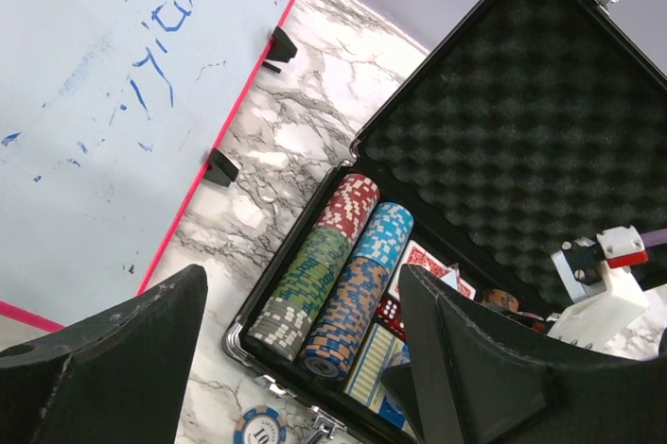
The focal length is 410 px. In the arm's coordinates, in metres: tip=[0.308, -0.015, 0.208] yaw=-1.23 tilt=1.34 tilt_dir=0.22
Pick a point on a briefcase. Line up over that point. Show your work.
Briefcase: pixel (536, 145)
Going straight down, the gripper lands at: (194, 346)
Offset right in the picture ≈ 0.227 m
Offset up in the picture ≈ 0.154 m
Picture right, in the arm's axes = (cos(yaw), sin(yaw)) = (cos(-1.23), sin(-1.23)) = (0.334, -0.942)
Picture up, in the arm's axes = (-sin(yaw), cos(yaw)) = (0.942, 0.334)
Move = offset right * picture right + offset up * picture up = 0.227 * (0.334, -0.942) + 0.154 * (0.942, 0.334) = (0.221, -0.162) m
Goal = tip + move = (0.308, -0.015) + (0.221, -0.162) = (0.529, -0.177) m
Distance to move = sqrt(0.221^2 + (-0.162)^2) = 0.274 m
Already lined up (within 0.02 m)? 0.274 >= 0.02, so no
